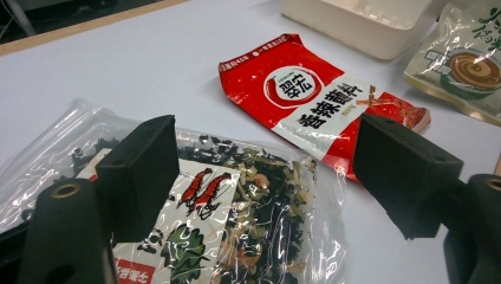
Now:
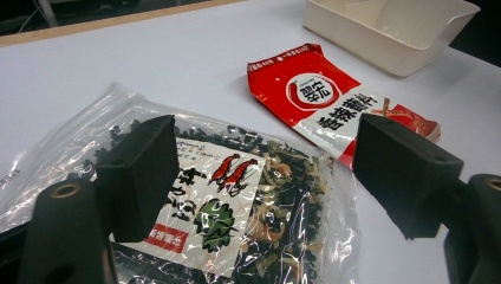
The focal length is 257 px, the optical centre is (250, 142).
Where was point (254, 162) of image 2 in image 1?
[228, 176]
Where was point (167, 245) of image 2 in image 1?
[133, 283]
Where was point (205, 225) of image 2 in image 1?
[173, 257]
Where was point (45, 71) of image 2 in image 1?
[0, 92]
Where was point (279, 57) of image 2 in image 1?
[255, 52]
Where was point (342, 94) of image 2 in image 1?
[324, 86]
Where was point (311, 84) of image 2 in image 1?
[291, 78]
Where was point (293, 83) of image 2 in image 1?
[271, 79]
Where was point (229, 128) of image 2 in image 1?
[201, 139]
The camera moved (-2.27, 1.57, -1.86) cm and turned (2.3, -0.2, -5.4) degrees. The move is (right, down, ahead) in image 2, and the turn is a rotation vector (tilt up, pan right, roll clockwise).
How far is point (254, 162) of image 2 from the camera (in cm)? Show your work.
Same point in image 1: (228, 176)
Lens distortion: small
Without the rotation = (228, 176) rotated by (-2.3, 0.2, 5.4) degrees = (225, 184)
Shift in x = 225 − 254 = -29 px
Pixels from centre = 225 − 250 = -25 px
Depth = (focal length × move right − pixels from centre × move ahead) ÷ shift = (257 × (-2.27) − (-25) × (-1.86)) ÷ (-29) = (-583.39 − 46.5) ÷ (-29) = -629.89 ÷ (-29) = 21.7 cm
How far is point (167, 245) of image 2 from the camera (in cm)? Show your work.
Same point in image 1: (133, 283)
Lens distortion: small
Without the rotation = (133, 283) rotated by (-2.3, 0.2, 5.4) degrees = (118, 284)
Shift in x = 118 − 167 = -49 px
Pixels from centre = 118 − 250 = -132 px
Depth = (focal length × move right − pixels from centre × move ahead) ÷ shift = (257 × (-2.27) − (-132) × (-1.86)) ÷ (-49) = (-583.39 − 245.52) ÷ (-49) = -828.91 ÷ (-49) = 16.9 cm
